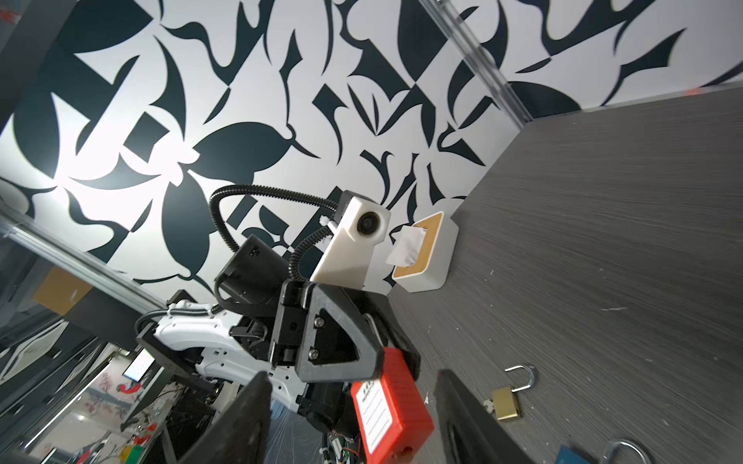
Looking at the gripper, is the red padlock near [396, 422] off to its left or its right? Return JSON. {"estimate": "right"}
